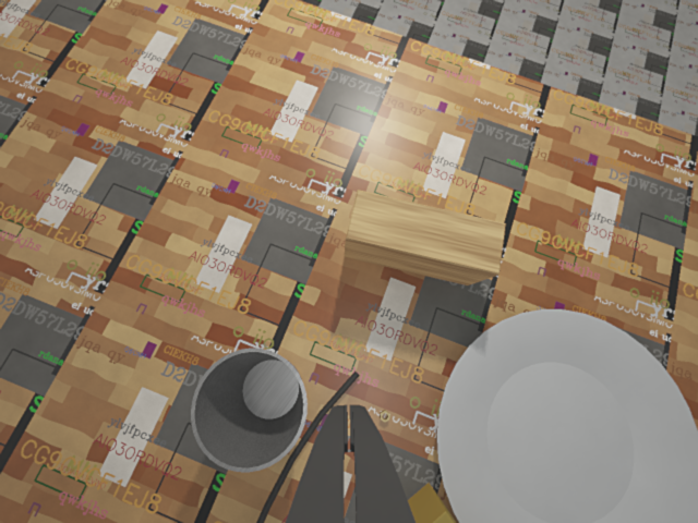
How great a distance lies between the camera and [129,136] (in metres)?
0.38

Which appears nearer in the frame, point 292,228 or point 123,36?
point 292,228

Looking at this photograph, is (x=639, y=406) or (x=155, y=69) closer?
(x=639, y=406)

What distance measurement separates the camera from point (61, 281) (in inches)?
13.50

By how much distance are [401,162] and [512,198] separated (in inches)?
5.66

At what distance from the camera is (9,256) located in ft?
1.14

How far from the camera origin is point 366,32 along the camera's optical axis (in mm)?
430

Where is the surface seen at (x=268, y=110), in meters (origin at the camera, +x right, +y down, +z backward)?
(-0.104, -0.196, -0.398)

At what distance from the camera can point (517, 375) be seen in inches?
13.11

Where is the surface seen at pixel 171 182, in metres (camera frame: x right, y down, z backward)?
(-0.215, -0.096, -0.372)

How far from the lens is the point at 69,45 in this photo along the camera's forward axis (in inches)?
16.12

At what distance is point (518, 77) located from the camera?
1.382 ft

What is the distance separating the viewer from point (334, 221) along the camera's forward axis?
368mm

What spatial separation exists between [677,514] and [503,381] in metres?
0.20

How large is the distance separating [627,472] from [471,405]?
173mm

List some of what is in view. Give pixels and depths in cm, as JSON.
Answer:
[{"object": "plate", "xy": [565, 427], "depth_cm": 32.3}, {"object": "cup", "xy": [249, 410], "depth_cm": 31.6}, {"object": "block", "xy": [423, 239], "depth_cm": 28.9}, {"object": "nut", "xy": [382, 413], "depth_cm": 31.9}]

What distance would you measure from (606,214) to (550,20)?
1376 millimetres
